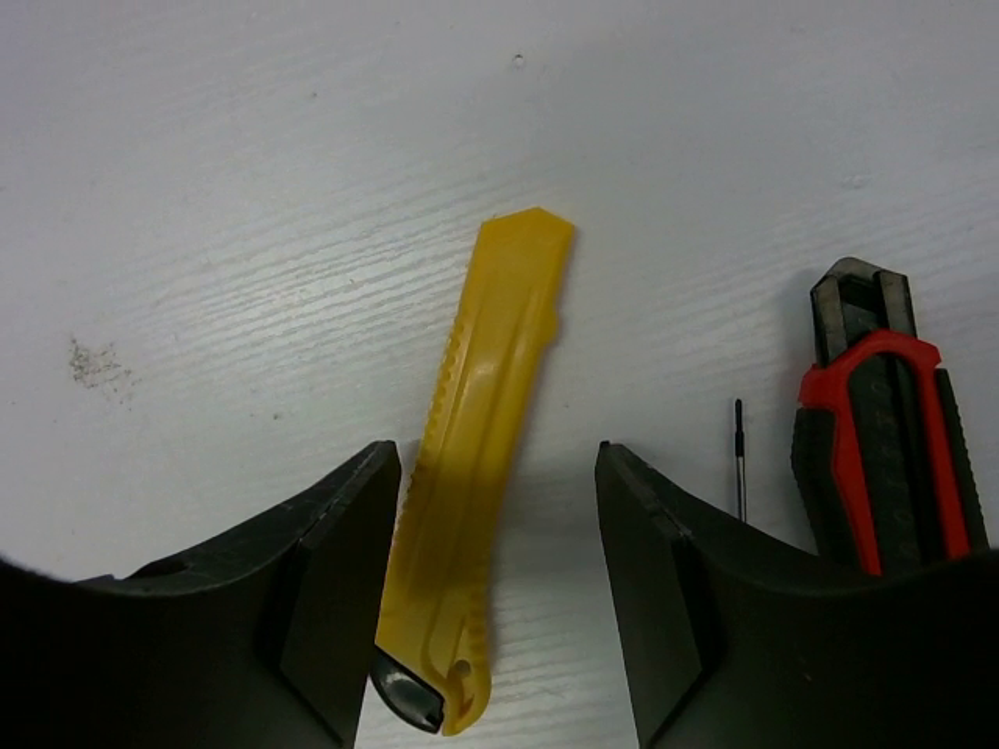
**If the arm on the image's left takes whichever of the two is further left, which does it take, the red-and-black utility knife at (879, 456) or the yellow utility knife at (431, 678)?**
The yellow utility knife.

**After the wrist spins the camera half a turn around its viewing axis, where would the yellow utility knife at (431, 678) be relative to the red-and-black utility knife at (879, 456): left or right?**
Right.

